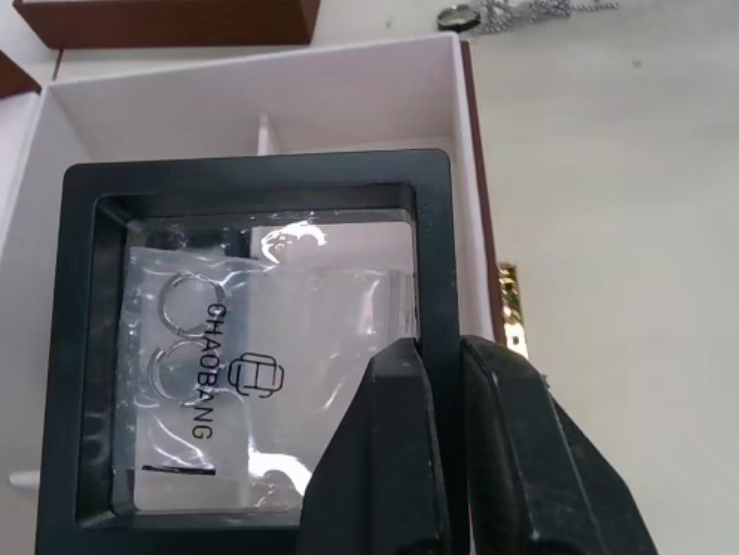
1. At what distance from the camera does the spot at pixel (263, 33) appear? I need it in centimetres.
30 centimetres.
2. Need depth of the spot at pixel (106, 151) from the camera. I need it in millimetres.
260 millimetres.
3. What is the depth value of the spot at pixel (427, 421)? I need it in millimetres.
69 millimetres.
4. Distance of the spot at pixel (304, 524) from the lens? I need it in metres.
0.06 metres.
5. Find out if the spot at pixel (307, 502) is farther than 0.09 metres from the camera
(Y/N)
N.
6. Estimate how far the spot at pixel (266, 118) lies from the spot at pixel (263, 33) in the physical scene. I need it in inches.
3 inches.
